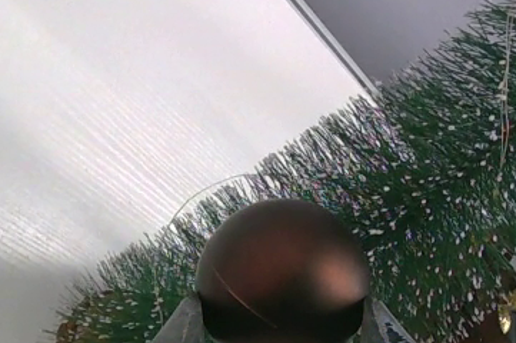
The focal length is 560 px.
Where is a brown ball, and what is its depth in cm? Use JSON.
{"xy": [280, 270], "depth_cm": 14.6}
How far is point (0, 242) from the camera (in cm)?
35.8
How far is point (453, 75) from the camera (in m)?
0.19
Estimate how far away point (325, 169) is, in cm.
21.8
